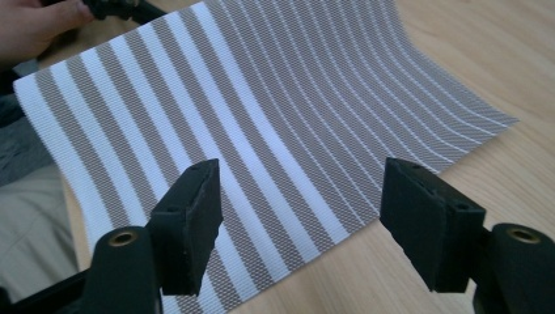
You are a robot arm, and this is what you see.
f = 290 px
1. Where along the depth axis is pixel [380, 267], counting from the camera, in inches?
7 inches
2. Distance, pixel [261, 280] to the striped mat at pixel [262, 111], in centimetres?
13 centimetres
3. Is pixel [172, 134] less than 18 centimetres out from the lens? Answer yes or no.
no
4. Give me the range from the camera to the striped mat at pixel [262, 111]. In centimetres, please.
24 centimetres
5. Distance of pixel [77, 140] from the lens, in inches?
8 inches
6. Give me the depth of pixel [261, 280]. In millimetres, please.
179 millimetres
